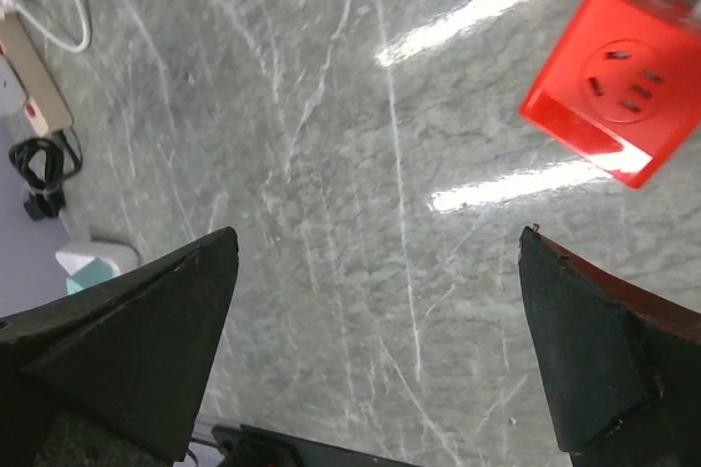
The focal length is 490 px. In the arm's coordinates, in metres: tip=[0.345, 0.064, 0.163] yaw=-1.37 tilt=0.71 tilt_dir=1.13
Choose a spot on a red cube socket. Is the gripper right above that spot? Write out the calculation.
Red cube socket: at (633, 82)
Spot straight below the gripper: (547, 106)
Gap right in the picture ≈ 0.048 m
Gap up in the picture ≈ 0.034 m
Picture right, in the arm's axes = (cos(yaw), sin(yaw)) = (cos(-1.37), sin(-1.37)) = (0.199, -0.980)
Picture up, in the arm's axes = (-sin(yaw), cos(yaw)) = (0.980, 0.199)
Move = gap right × picture right + gap up × picture up = 0.048 × (0.199, -0.980) + 0.034 × (0.980, 0.199) = (0.043, -0.040) m
New position = tip + move = (0.345, 0.064) + (0.043, -0.040) = (0.388, 0.024) m
Distance to move = √(0.043² + (-0.040)²) = 0.059 m
Lined up (within 0.02 m)? 0.059 ≥ 0.02, so no
